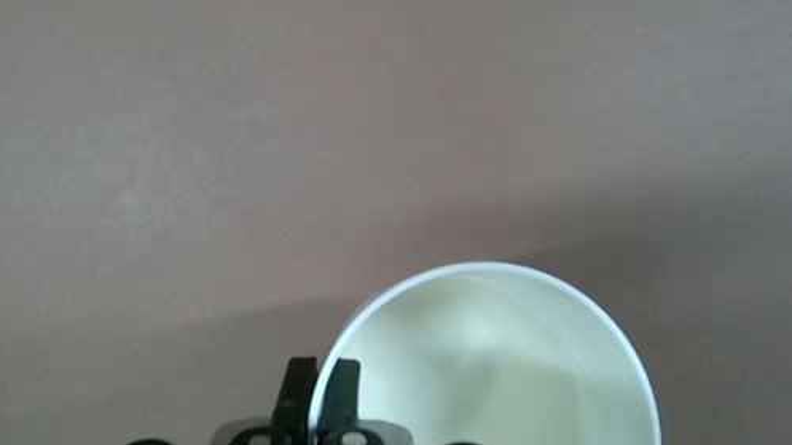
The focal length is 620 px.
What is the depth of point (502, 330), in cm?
20.4
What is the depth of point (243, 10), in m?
0.262
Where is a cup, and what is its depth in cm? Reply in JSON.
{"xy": [494, 356], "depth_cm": 20.5}
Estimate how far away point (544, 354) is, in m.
0.190
